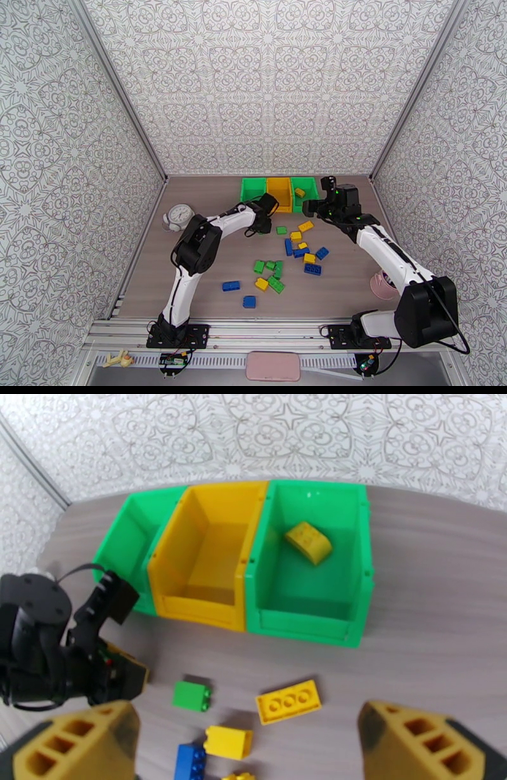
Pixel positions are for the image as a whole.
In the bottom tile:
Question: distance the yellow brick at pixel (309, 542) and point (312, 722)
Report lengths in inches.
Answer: 8.4

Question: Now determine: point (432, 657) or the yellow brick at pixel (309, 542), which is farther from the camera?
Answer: yellow brick at pixel (309, 542)

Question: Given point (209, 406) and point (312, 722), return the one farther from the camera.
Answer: point (209, 406)

